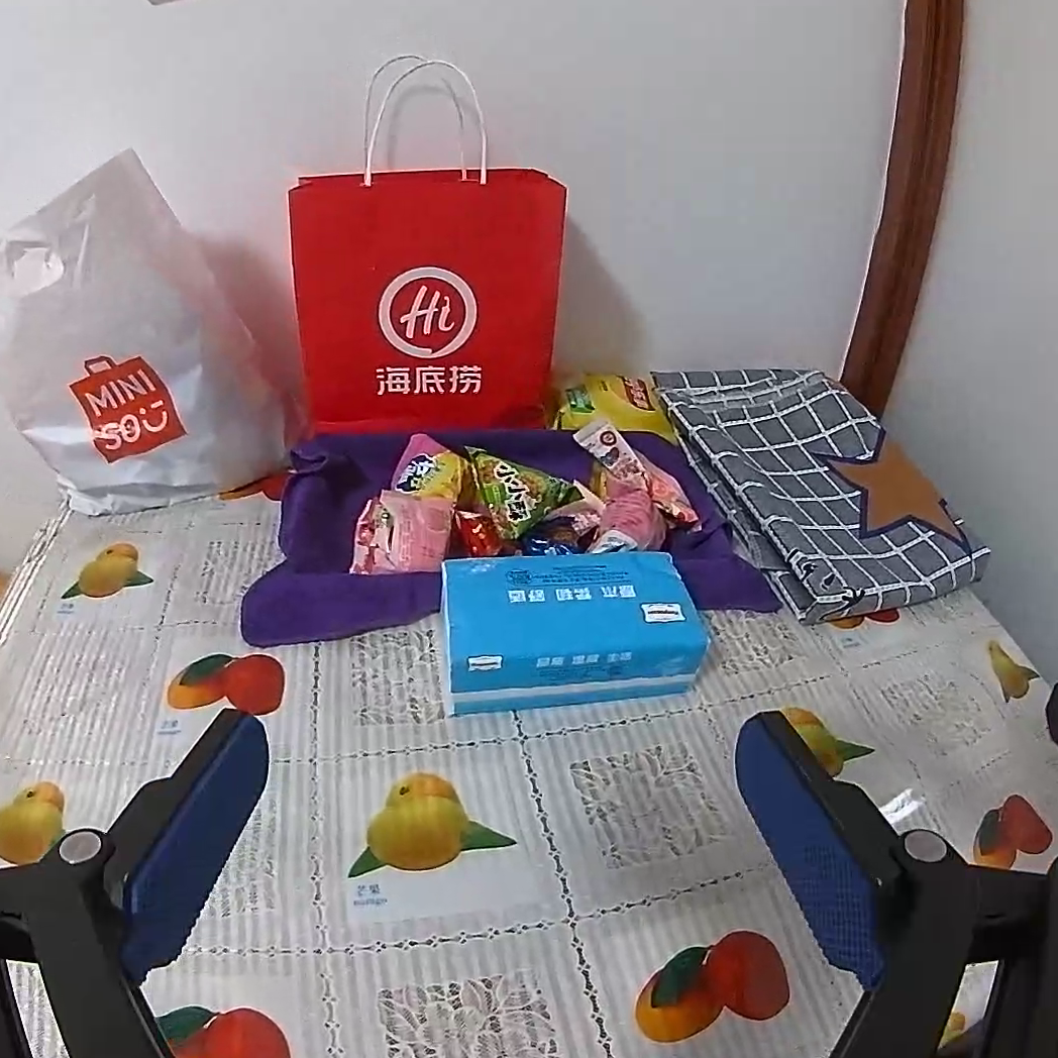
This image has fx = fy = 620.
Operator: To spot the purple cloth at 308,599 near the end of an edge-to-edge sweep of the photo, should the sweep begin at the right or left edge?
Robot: right
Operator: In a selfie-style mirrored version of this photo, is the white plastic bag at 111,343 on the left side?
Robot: no
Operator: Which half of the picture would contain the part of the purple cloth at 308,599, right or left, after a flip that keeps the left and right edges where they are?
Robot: left
